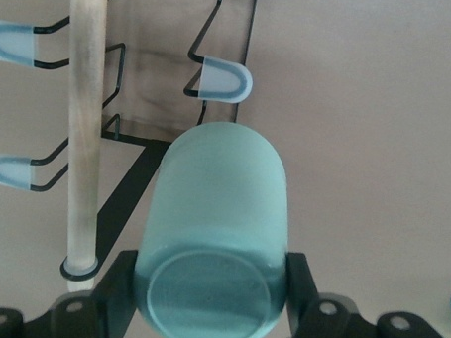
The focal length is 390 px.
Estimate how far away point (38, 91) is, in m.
0.35
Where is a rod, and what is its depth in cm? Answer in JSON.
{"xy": [90, 69], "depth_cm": 15.0}
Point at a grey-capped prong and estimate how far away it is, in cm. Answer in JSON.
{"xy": [218, 79], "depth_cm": 18.0}
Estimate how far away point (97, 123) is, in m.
0.16
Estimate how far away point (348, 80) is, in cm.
32.7
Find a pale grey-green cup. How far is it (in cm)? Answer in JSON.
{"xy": [214, 238], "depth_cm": 12.7}
